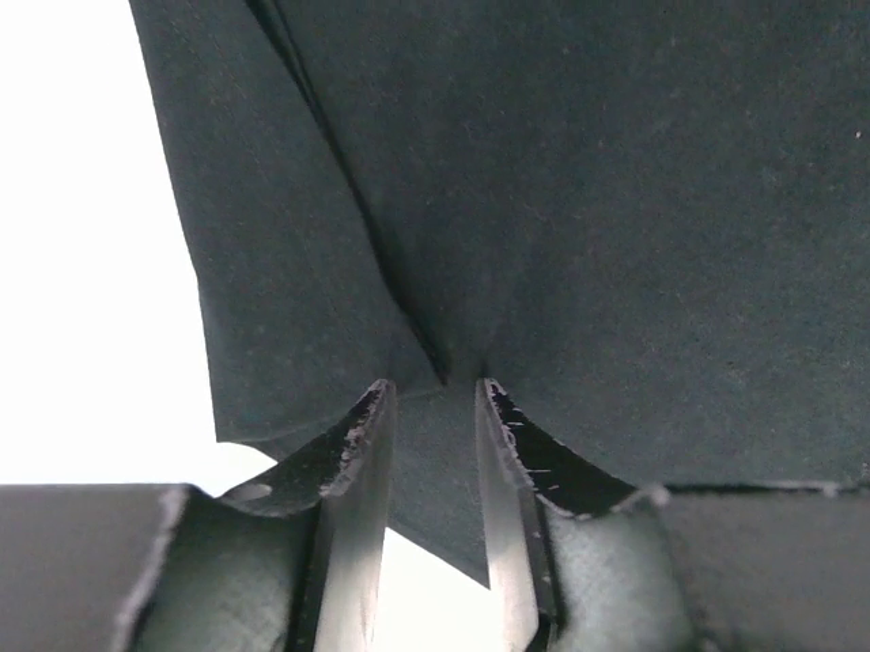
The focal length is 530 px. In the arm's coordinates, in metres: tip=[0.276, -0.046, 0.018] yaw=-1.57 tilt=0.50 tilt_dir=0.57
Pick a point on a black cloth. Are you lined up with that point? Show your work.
Black cloth: at (596, 204)
Where the gripper would land: (439, 369)
Error right in the image ≈ 0.039 m
Error up in the image ≈ 0.052 m
Image right, in the arm's axes = (cos(yaw), sin(yaw)) = (cos(-1.57), sin(-1.57)) = (0.001, -1.000)
Image up, in the arm's axes = (-sin(yaw), cos(yaw)) = (1.000, 0.001)
Move = error right · image right + error up · image up = 0.039 · (0.001, -1.000) + 0.052 · (1.000, 0.001) = (0.052, -0.039) m
Target = tip + move = (0.276, -0.046) + (0.052, -0.039) = (0.328, -0.085) m
Length of the move = √(0.052² + (-0.039)²) = 0.065 m
Lined up (within 0.02 m)? 0.065 ≥ 0.02, so no
